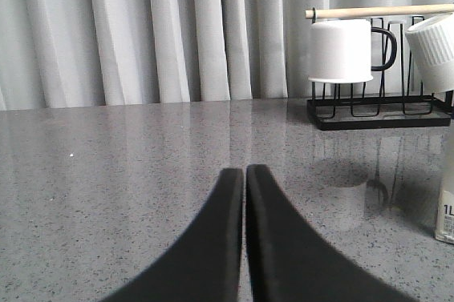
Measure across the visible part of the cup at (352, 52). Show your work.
Physical size ~ 8.7 cm
Edges: (352, 19), (352, 82)
Size in pixels = 82 - 19 = 63 px
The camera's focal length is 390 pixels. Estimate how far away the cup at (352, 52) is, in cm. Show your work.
Depth = focal length * physical size / size in pixels = 390 * 8.7 / 63 = 53.9 cm
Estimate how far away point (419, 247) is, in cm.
31.9
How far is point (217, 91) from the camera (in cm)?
77.1
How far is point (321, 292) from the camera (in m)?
0.060
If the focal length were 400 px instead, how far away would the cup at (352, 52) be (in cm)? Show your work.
Depth = focal length * physical size / size in pixels = 400 * 8.7 / 63 = 55.2 cm
